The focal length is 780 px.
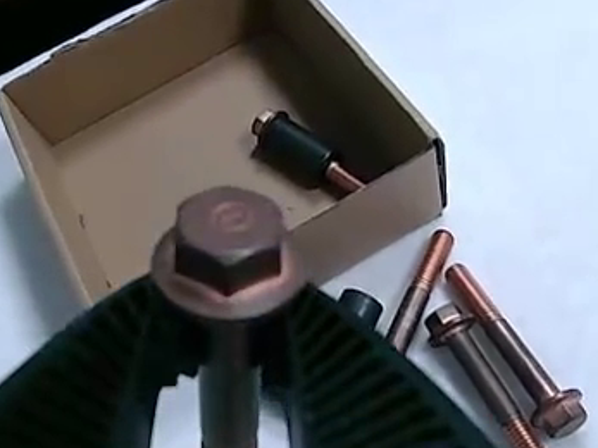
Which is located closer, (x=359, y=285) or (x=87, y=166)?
(x=359, y=285)

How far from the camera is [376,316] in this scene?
0.33 metres

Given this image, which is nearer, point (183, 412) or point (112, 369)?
point (112, 369)

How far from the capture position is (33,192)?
0.34 m

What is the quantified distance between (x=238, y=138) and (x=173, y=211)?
51 mm

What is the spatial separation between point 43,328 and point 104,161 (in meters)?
0.10

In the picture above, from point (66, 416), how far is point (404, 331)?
0.787ft

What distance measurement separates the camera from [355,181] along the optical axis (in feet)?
1.18

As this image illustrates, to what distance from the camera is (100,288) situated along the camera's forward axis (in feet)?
1.12

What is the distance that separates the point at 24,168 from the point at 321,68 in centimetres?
15.4

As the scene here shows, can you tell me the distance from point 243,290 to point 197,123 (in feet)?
1.00

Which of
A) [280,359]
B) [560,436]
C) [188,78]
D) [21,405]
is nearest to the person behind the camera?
[21,405]

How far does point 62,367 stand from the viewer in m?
0.10

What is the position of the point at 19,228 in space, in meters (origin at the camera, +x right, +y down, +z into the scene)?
(-0.144, 0.002, 0.397)

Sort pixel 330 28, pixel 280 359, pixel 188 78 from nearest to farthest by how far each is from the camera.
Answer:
pixel 280 359
pixel 330 28
pixel 188 78

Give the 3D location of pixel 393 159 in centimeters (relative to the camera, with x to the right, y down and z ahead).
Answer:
(4.4, -3.0, 36.2)

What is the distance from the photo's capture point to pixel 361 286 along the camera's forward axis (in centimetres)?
34.7

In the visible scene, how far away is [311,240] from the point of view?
1.046ft

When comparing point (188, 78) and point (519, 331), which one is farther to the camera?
point (188, 78)

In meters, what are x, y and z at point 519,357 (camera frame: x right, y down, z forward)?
(0.084, 0.050, 0.307)

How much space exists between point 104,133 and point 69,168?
0.03 m

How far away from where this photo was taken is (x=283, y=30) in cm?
42.3

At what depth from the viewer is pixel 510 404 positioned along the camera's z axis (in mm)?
301
